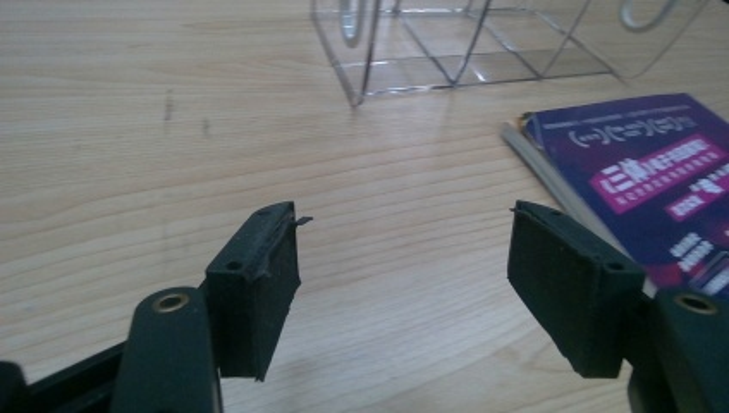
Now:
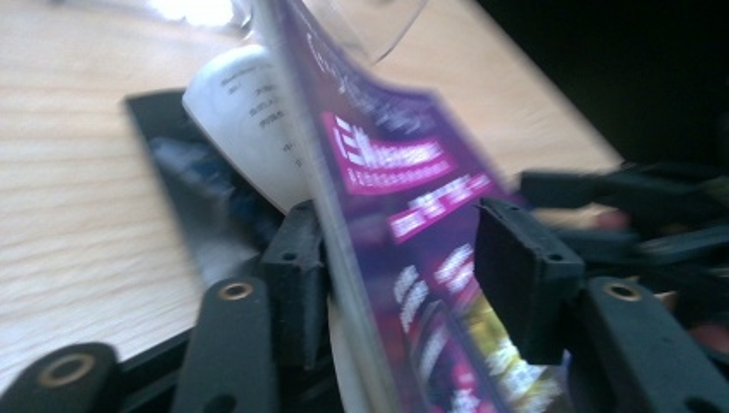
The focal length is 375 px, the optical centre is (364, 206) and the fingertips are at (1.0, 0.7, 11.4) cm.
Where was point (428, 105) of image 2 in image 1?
[686, 106]
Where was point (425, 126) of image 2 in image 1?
[686, 127]
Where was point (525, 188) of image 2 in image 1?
out of view
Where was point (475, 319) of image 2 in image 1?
out of view
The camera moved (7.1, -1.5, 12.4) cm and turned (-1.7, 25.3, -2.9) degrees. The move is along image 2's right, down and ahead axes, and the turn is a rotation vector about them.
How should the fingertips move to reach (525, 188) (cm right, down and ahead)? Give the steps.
Same point in image 1: out of view, so can't triangulate
Depth by eye ~ 22.3 cm
Right of the camera = (x - centre x) * depth / focal length = (525 - 364) * 22.3 / 375 = 9.6 cm
Down from the camera = (y - centre y) * depth / focal length = (188 - 206) * 22.3 / 375 = -1.1 cm
From the fingertips = (right, down, depth) - fingertips = (9.6, -1.1, 22.3) - (1.0, 0.7, 11.4) = (8.6, -1.8, 10.9) cm
Between the fingers? no
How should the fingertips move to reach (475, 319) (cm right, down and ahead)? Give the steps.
Same point in image 1: out of view, so can't triangulate
Depth by eye ~ 14.4 cm
Right of the camera = (x - centre x) * depth / focal length = (475 - 364) * 14.4 / 375 = 4.3 cm
Down from the camera = (y - centre y) * depth / focal length = (319 - 206) * 14.4 / 375 = 4.3 cm
From the fingertips = (right, down, depth) - fingertips = (4.3, 4.3, 14.4) - (1.0, 0.7, 11.4) = (3.3, 3.6, 3.0) cm
Between the fingers? no
